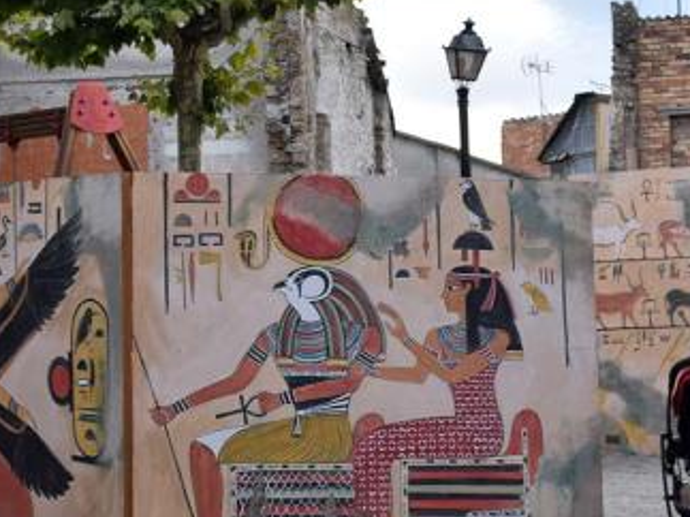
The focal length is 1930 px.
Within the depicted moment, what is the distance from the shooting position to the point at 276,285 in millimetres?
8817

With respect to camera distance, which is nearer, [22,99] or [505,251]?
[505,251]

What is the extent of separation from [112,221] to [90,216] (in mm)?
190

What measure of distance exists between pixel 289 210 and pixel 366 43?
29.0m

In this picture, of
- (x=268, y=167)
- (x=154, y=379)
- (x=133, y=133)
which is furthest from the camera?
(x=268, y=167)

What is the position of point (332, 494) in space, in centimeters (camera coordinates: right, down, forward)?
(-6, 109, 886)

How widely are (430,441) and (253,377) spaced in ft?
2.86

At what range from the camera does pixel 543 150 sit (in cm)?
5836

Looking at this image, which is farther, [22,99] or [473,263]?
[22,99]

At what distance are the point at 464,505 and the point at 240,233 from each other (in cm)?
164

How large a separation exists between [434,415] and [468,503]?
0.45 meters

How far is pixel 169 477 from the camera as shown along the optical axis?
8.78m

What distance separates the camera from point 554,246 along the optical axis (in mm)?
9028

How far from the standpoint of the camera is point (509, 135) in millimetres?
67049

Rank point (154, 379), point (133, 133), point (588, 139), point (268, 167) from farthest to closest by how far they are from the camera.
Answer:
point (588, 139) → point (268, 167) → point (133, 133) → point (154, 379)

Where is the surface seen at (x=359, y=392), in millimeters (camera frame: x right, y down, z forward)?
(68, 614, 8839)

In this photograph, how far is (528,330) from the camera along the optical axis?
8.96 meters

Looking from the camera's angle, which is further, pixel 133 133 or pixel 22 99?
pixel 22 99

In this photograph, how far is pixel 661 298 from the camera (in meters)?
17.2

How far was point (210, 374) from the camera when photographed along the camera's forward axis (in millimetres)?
8777

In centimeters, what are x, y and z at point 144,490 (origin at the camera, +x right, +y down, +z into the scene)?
(-92, 106, 879)

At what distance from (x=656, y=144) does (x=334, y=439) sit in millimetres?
35214

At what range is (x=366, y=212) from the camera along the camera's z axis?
350 inches
